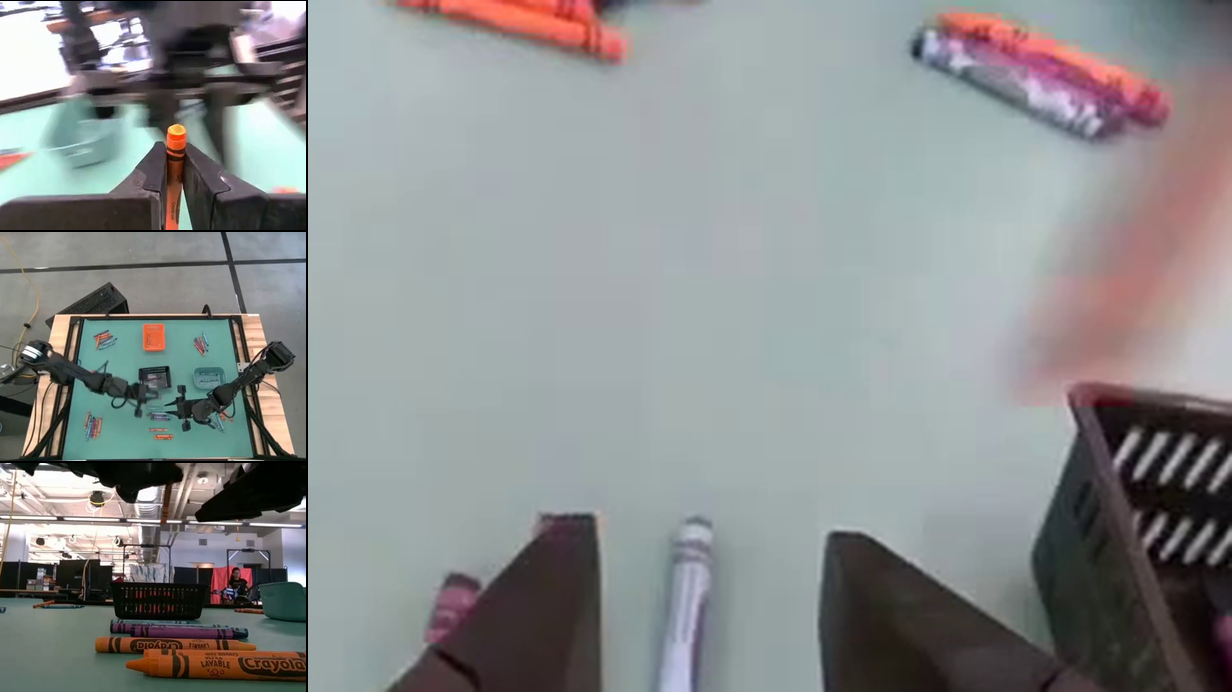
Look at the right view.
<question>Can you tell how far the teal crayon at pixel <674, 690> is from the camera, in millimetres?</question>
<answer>roughly 219 millimetres</answer>
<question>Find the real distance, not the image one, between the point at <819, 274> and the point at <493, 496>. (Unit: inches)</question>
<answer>roughly 5.4 inches</answer>
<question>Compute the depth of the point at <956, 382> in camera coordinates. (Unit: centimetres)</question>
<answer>roughly 32.3 centimetres</answer>
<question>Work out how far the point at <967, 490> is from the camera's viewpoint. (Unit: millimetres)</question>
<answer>roughly 293 millimetres</answer>
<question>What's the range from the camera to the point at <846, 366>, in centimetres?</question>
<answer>roughly 31.3 centimetres</answer>
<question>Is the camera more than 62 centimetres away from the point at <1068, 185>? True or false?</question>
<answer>false</answer>
